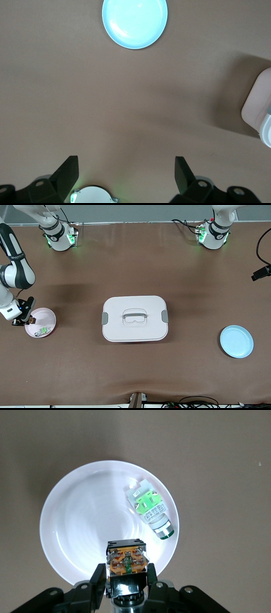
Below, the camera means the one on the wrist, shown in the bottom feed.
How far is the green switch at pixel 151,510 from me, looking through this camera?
8.3 inches
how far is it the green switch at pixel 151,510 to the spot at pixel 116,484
2.4 inches
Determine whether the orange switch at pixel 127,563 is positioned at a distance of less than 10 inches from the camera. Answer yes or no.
Yes
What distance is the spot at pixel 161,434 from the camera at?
8.9 inches
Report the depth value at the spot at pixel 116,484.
8.8 inches
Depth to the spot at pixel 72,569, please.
9.0 inches
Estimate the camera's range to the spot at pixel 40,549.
8.9 inches
